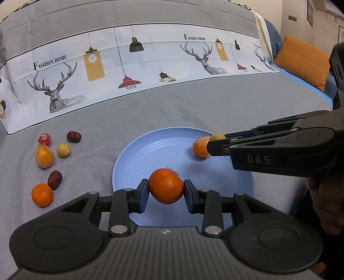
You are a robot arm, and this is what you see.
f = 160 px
[INFO] depth reading for the cloth located at (193,112) (cm): 38.1
[INFO] Distance (the cloth located at (193,112), the spot at (236,135)) (cm): 20.7
[INFO] the spot at (177,79) distance from lens (cm): 54.6
[INFO] the plate located at (150,148) depth estimate (cm): 26.9
